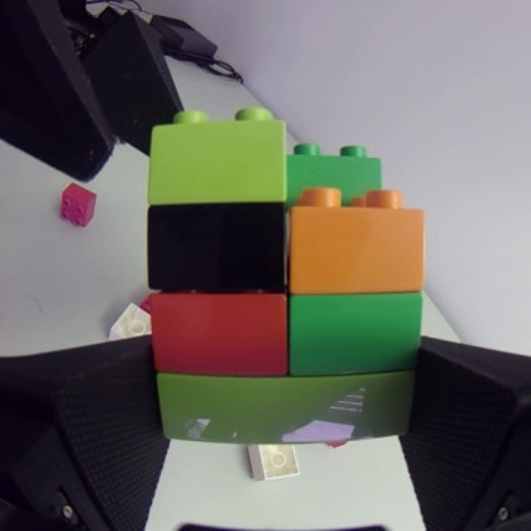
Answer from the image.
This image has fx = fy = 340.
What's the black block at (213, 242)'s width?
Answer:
2.0 cm.
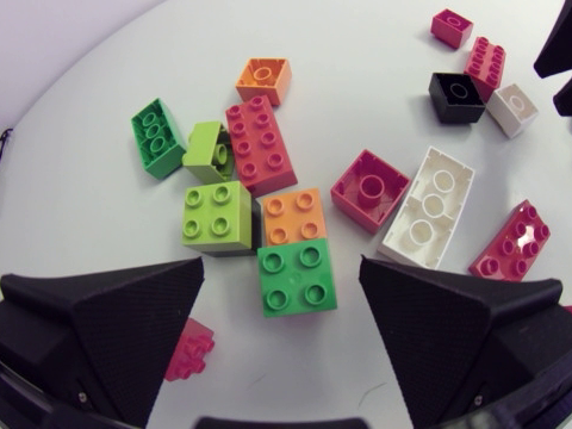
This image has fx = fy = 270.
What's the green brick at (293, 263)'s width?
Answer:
3.1 cm.
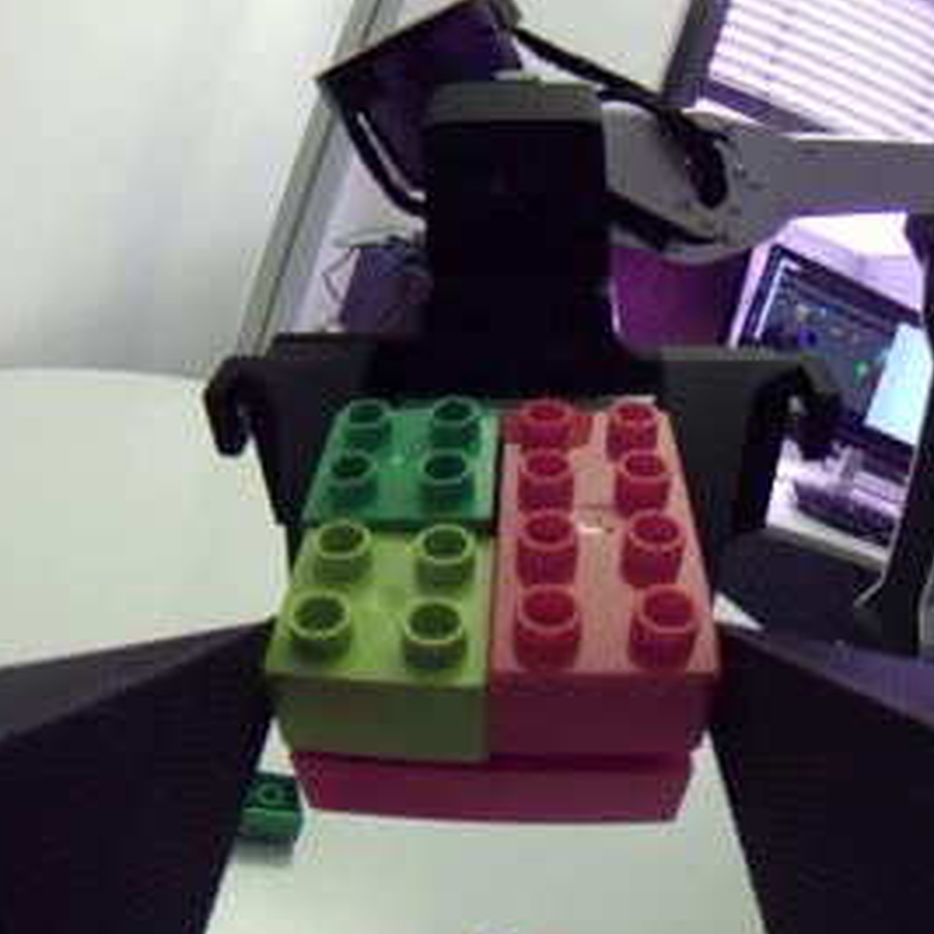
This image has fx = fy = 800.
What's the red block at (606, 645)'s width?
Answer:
3.2 cm.
